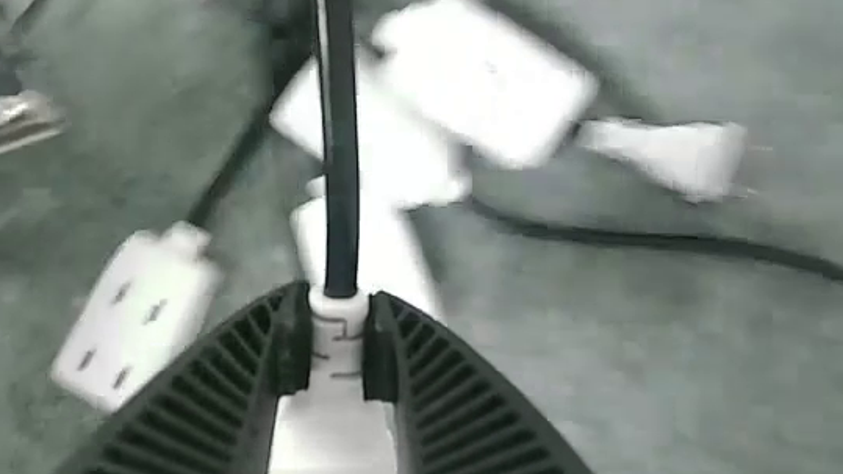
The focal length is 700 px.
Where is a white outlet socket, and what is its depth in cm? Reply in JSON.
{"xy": [136, 312], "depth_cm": 20.7}
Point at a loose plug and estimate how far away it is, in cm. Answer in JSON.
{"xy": [670, 147], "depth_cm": 21.3}
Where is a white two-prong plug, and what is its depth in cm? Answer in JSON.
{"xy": [327, 438], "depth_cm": 13.0}
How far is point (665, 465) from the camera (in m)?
0.214
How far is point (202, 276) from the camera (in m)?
0.211
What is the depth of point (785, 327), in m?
0.216
